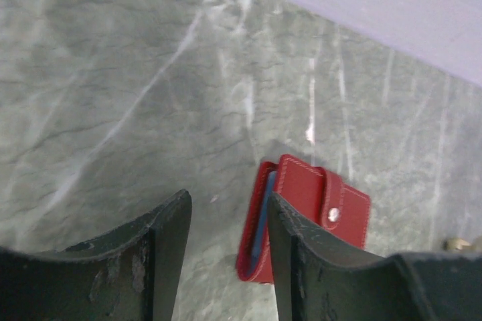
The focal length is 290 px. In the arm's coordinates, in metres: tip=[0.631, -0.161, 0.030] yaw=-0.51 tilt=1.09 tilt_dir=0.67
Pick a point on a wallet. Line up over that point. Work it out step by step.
Wallet: pixel (310, 186)
Going straight down, the gripper lands at: (212, 195)
Gap right in the image ≈ 0.063 m
Gap up in the image ≈ 0.006 m
Image right, in the arm's axes = (cos(yaw), sin(yaw)) = (cos(-0.51), sin(-0.51)) = (0.873, -0.488)
Image up, in the arm's axes = (-sin(yaw), cos(yaw)) = (0.488, 0.873)
Move = gap right × image right + gap up × image up = 0.063 × (0.873, -0.488) + 0.006 × (0.488, 0.873) = (0.058, -0.026) m
New position = tip + move = (0.631, -0.161) + (0.058, -0.026) = (0.689, -0.187) m
Distance to move = √(0.058² + (-0.026)²) = 0.064 m
Already lined up (within 0.02 m)? 0.064 ≥ 0.02, so no
